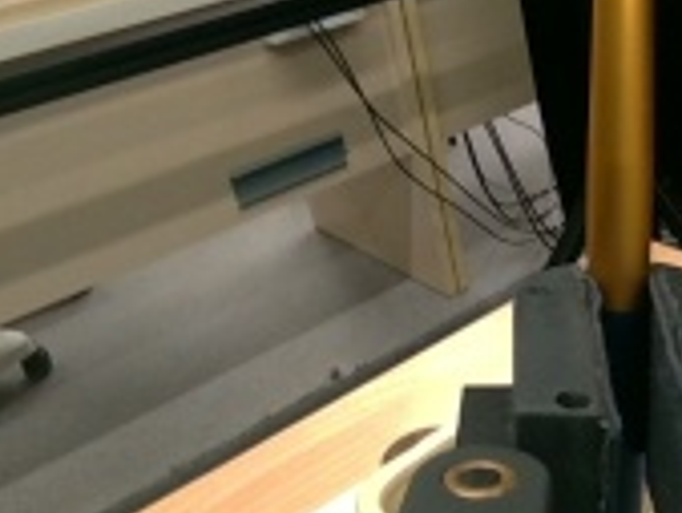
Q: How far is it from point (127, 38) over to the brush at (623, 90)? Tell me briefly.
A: About 102 cm, straight-line.
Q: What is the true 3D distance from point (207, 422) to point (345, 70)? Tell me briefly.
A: 65 cm or so.
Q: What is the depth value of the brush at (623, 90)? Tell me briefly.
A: 10 cm or so.
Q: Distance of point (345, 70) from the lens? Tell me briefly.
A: Somewhere near 148 cm.
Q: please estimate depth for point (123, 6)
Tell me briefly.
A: Estimated at 130 cm.
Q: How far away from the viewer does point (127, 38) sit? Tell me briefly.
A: Roughly 106 cm.
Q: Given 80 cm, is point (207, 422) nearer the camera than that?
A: No
